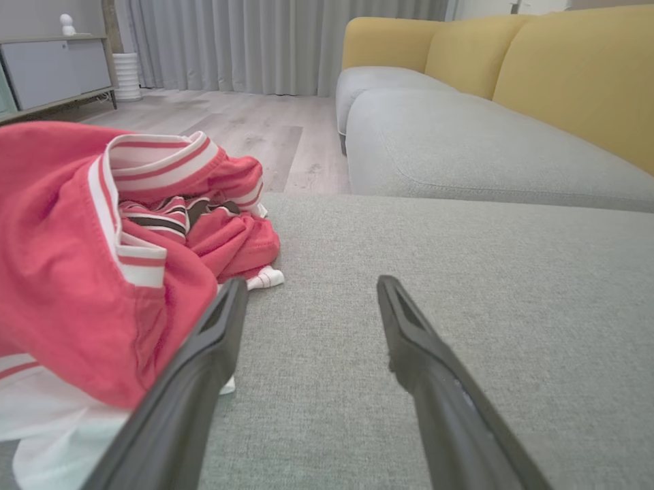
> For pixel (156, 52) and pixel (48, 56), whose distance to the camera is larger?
pixel (156, 52)
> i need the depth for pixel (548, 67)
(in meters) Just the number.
1.145
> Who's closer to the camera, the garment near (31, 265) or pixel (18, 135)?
garment near (31, 265)
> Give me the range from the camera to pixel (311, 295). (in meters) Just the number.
0.232
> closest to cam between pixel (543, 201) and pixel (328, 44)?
pixel (543, 201)
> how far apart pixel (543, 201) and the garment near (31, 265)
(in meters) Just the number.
0.674
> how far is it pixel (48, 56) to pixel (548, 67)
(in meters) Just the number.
2.424
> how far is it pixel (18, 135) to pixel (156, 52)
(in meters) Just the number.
3.835
